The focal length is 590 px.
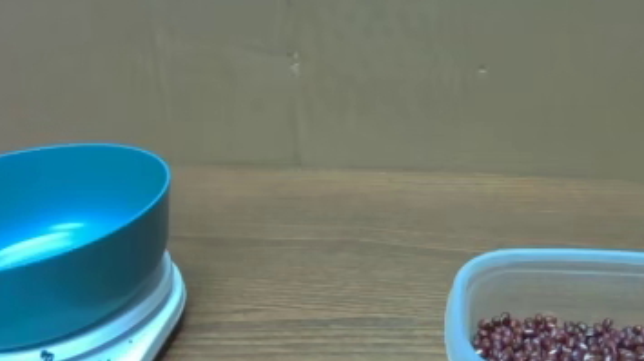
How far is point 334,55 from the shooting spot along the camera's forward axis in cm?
60.2

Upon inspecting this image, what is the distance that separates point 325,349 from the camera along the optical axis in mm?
384

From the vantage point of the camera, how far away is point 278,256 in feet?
1.617

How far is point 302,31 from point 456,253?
27.5 cm

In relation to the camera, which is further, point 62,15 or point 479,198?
point 62,15

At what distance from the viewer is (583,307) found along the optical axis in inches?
13.01

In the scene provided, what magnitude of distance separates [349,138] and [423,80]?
103 mm

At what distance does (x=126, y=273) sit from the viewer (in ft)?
1.163

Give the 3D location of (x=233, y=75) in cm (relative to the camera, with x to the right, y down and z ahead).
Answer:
(-9.0, -11.0, 63.9)

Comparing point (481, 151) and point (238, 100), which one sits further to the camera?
point (238, 100)

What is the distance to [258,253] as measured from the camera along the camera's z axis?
502 mm

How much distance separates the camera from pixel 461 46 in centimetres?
56.6

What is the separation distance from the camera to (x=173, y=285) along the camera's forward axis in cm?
41.6

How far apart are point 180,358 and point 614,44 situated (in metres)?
0.460

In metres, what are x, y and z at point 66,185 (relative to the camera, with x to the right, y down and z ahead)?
(-0.180, 0.004, 0.452)

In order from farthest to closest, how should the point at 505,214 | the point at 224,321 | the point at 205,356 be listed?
the point at 505,214 → the point at 224,321 → the point at 205,356

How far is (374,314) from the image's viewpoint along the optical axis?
0.413 metres

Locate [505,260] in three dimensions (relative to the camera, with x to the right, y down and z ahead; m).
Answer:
(0.106, 0.046, 0.328)

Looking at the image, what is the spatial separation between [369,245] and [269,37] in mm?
248

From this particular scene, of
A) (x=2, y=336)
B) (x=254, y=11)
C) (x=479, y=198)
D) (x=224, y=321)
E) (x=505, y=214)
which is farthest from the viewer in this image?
(x=254, y=11)

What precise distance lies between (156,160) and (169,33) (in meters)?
0.266

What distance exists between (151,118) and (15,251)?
0.898 ft
